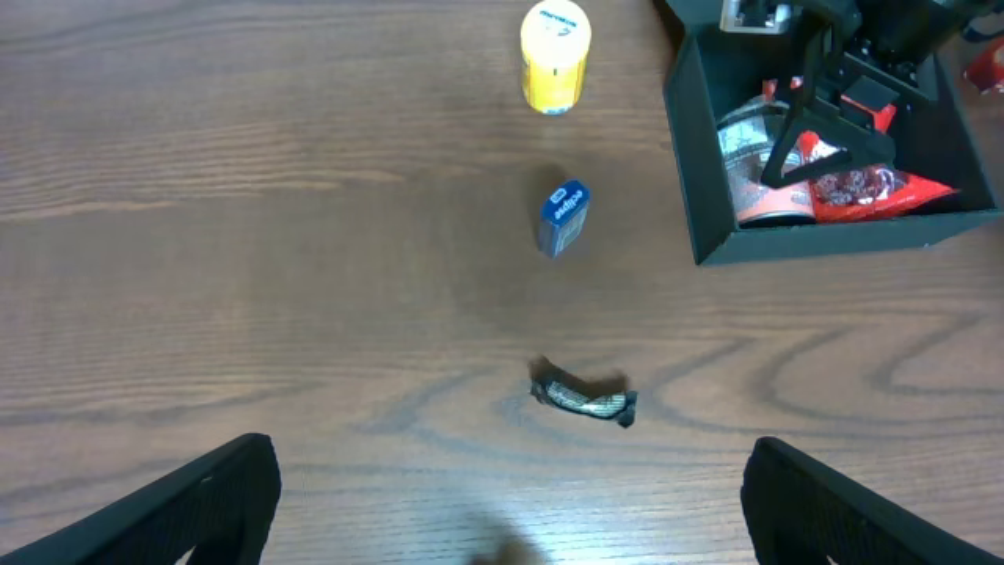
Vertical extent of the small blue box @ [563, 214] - 3.1 in
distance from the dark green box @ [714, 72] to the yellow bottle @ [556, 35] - 6.6 in
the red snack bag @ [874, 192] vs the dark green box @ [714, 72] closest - The red snack bag
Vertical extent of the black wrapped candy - 1.3 in
